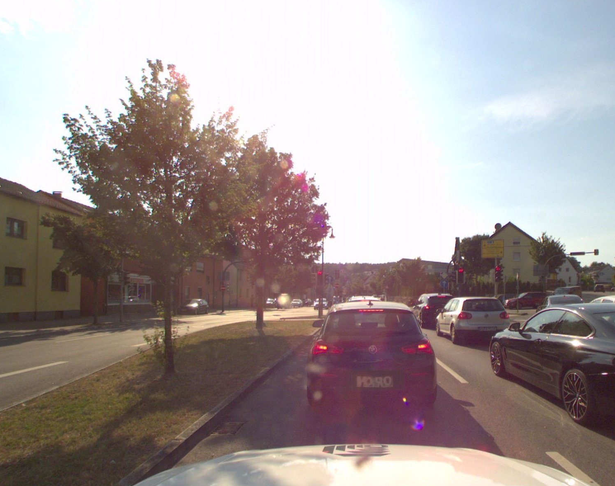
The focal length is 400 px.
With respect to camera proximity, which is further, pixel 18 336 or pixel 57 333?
pixel 57 333

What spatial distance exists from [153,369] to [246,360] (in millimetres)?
1816

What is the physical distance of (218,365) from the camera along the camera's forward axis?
812cm

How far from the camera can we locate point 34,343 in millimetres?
15032

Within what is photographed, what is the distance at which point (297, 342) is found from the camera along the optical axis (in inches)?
483

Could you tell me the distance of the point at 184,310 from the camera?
3716cm

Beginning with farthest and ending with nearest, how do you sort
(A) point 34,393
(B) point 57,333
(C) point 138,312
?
(C) point 138,312 → (B) point 57,333 → (A) point 34,393

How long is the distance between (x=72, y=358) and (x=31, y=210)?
19.1 meters

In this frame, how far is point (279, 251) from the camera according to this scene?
16.1 metres

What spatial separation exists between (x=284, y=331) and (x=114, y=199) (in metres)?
11.0

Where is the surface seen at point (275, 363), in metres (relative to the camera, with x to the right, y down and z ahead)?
(-0.64, 2.53, 8.35)

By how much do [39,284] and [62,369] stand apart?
2027cm

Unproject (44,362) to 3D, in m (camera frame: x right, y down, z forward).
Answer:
(-6.35, 2.92, 10.29)

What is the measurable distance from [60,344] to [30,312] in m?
13.9

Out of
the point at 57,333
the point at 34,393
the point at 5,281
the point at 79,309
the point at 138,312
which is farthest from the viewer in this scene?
the point at 138,312

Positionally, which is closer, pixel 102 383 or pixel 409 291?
pixel 102 383

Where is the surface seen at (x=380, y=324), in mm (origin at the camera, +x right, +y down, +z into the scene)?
(976, 1052, 5081)

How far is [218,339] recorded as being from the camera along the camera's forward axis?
13494 millimetres

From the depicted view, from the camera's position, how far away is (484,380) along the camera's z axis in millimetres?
6582

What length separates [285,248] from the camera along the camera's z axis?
54.0 ft

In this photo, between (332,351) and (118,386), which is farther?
(118,386)

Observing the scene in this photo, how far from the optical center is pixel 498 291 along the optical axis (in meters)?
52.0

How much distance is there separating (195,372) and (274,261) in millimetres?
8804
